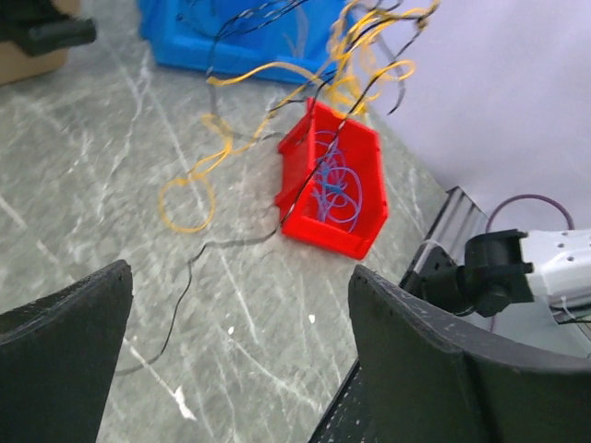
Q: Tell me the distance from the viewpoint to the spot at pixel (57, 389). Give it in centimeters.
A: 8.8
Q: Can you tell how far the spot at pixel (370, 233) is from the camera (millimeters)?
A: 503
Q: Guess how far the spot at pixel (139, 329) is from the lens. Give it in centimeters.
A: 35.1
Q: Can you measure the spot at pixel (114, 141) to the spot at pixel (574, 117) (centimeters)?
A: 66.8
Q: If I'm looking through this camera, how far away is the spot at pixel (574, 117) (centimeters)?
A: 64.9
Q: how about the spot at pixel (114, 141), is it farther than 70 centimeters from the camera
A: no
